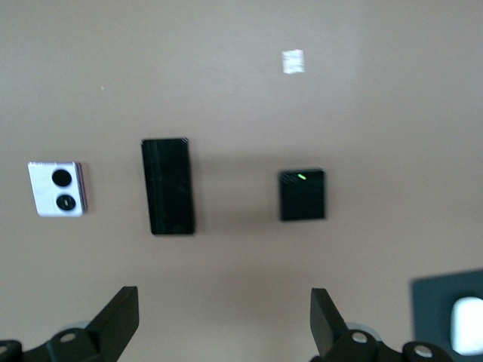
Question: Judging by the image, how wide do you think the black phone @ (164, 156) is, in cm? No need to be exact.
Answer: approx. 7 centimeters

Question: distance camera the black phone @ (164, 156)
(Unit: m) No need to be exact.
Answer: approx. 0.45 meters

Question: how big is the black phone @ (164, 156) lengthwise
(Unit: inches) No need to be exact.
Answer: approx. 6 inches

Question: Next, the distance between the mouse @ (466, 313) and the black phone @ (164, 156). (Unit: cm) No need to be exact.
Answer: approx. 57 centimeters

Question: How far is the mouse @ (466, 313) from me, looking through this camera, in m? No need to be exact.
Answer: approx. 0.50 meters

